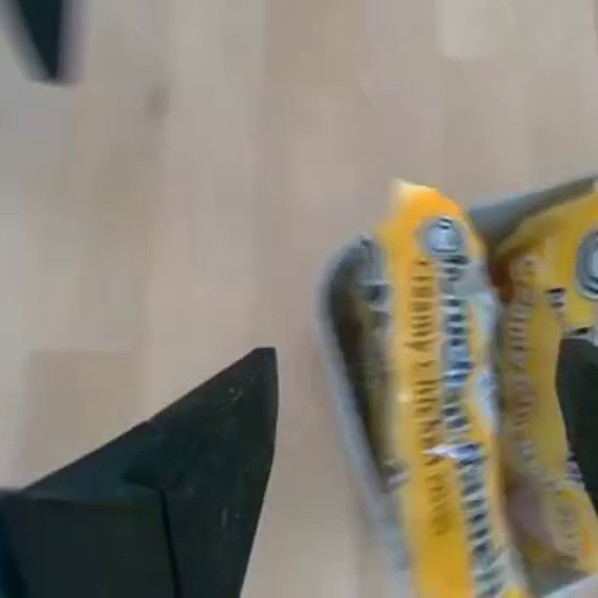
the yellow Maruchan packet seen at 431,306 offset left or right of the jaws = 1.1 centimetres right.
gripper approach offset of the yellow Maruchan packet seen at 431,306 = 5.8 centimetres.
